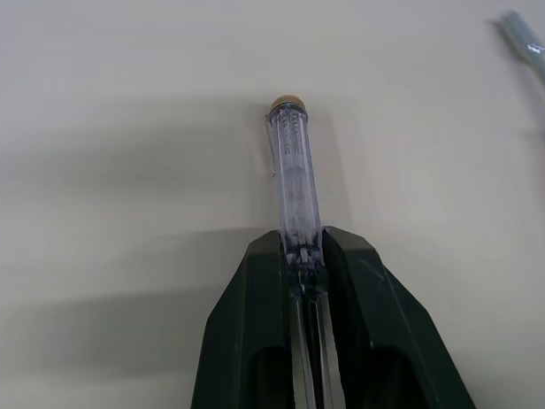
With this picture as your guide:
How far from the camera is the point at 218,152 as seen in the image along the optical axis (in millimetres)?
114

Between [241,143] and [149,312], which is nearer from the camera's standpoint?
[149,312]

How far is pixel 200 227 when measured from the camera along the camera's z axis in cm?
10.4

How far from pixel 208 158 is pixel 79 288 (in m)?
0.053

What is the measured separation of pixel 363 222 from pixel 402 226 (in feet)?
0.041

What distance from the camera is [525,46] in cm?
14.4

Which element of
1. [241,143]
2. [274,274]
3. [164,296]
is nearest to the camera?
[274,274]

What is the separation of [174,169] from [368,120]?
0.227ft

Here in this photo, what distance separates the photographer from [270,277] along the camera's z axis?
0.232ft

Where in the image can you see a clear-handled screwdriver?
(295, 178)

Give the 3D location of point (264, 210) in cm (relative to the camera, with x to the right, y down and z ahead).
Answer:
(-0.2, 0.2, 10.9)

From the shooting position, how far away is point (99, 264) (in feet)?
0.312

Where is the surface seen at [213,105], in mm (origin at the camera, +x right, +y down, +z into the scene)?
(-20, -34, 120)

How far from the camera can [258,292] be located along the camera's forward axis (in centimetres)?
6.7

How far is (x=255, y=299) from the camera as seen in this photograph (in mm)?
66

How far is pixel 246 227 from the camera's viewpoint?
107 millimetres

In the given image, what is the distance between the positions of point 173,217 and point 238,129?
0.122 feet

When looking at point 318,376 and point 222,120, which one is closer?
point 318,376
